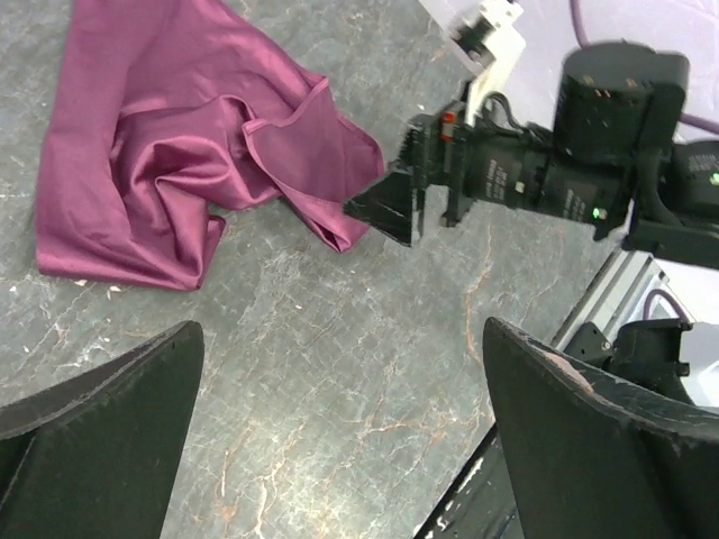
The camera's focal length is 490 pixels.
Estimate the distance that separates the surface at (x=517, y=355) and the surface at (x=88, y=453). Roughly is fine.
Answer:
9 cm
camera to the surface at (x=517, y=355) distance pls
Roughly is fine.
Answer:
12 cm
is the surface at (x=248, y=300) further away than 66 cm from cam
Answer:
no
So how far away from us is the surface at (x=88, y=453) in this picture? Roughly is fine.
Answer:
8 cm
